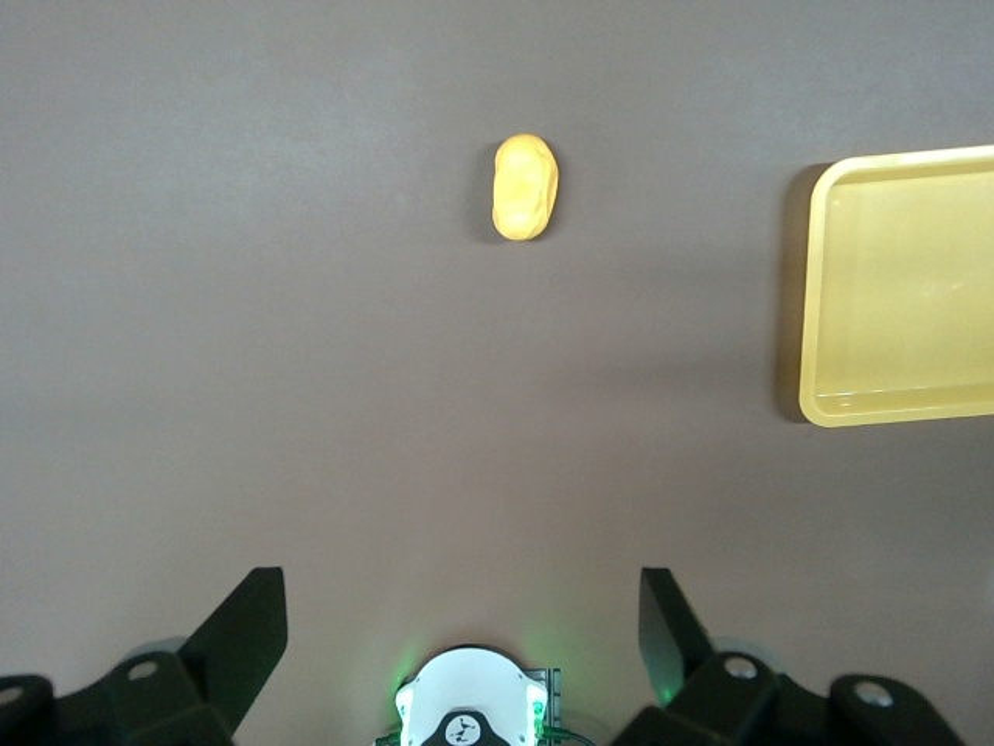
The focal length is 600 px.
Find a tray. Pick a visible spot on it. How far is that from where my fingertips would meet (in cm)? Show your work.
Where the fingertips would meet: at (463, 607), depth ≈ 16.4 cm
Tray: at (898, 296), depth ≈ 59.7 cm
Ahead = object depth - fingertip depth = 59.7 - 16.4 = 43.3 cm
Right of the fingertips ≈ 40.7 cm
Down from the fingertips ≈ -14.6 cm
Distance = sqrt(ahead^2 + right^2 + down^2) = sqrt(43.3^2 + 40.7^2 + (-14.6)^2) = 61.2 cm
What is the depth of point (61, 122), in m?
0.57
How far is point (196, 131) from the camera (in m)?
0.57
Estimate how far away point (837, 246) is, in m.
0.58
